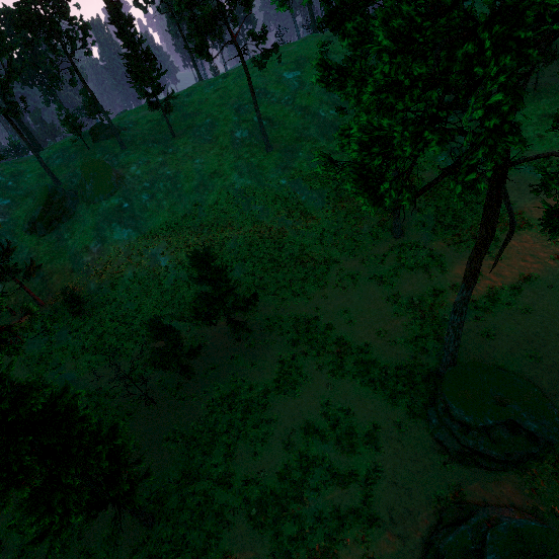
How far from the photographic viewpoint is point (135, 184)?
135 ft

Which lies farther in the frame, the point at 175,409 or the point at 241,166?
the point at 241,166

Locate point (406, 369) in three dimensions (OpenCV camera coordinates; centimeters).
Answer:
(808, 576, 2069)

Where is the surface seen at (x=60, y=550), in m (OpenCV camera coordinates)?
(-11.75, 14.51, 16.39)

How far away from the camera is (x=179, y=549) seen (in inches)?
622

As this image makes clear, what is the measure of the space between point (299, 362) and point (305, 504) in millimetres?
8851

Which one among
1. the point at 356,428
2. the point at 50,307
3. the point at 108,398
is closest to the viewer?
the point at 356,428

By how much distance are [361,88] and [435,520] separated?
1818cm

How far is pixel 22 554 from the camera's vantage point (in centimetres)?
1656

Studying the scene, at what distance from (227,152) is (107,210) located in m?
16.5

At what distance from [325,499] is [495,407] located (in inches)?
384

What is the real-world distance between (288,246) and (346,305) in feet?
31.6

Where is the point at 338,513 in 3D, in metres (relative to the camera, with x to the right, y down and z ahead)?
(2.95, 11.80, 15.85)

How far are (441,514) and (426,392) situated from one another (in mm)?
6282

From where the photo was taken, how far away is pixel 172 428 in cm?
2048

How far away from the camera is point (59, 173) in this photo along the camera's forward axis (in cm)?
4740

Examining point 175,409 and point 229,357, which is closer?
point 175,409

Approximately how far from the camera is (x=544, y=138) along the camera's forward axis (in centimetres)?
3233

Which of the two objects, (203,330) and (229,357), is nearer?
(229,357)

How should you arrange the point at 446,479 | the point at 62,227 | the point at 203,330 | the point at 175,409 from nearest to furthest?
the point at 446,479 < the point at 175,409 < the point at 203,330 < the point at 62,227

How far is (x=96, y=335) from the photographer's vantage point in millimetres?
28675

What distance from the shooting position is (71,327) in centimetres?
2972

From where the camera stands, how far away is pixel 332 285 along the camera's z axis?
28.0 metres
